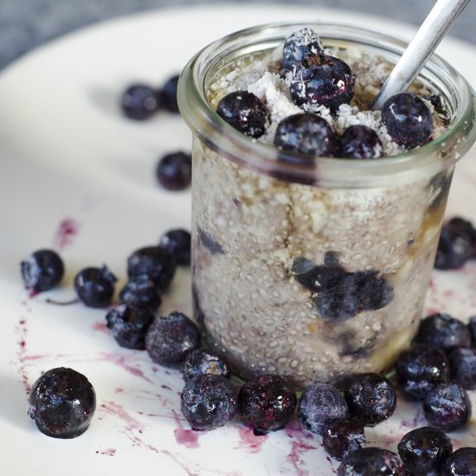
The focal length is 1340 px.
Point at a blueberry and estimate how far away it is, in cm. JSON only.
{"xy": [62, 402], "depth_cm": 28.5}
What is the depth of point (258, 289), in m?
0.289
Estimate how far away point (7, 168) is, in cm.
36.6
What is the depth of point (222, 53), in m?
0.302
